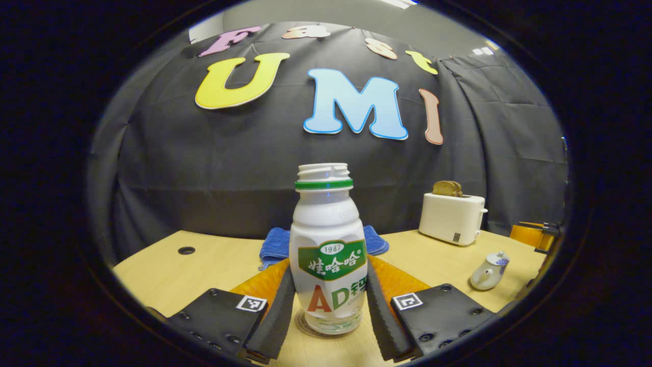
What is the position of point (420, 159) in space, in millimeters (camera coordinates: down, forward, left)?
(-107, 491, -329)

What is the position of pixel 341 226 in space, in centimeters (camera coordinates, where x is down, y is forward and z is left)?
(2.4, 8.4, -0.8)

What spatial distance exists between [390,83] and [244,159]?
641 millimetres

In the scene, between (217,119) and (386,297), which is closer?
(386,297)

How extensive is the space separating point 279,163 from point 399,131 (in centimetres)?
41.8

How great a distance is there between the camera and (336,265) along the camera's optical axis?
3.14 inches

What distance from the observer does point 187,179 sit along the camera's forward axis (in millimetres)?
400

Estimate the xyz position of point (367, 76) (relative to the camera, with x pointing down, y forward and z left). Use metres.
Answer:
(-0.487, 0.485, -0.163)

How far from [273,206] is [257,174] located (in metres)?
0.116

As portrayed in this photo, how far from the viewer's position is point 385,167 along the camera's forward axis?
51.8 centimetres

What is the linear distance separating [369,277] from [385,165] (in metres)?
0.484

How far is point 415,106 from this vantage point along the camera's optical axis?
49.3cm

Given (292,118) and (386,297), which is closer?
(386,297)

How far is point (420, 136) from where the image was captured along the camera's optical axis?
19.19 inches

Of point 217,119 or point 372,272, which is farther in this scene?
point 217,119

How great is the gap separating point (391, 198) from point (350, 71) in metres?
0.566

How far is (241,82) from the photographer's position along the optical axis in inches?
16.61

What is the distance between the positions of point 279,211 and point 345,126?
0.358 m

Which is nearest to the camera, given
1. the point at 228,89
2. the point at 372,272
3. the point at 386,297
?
the point at 386,297

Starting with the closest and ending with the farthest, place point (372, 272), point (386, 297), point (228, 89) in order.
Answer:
point (386, 297)
point (372, 272)
point (228, 89)

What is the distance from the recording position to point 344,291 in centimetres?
8.2

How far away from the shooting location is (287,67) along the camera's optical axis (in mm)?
444

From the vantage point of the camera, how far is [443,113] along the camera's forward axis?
48.1 cm
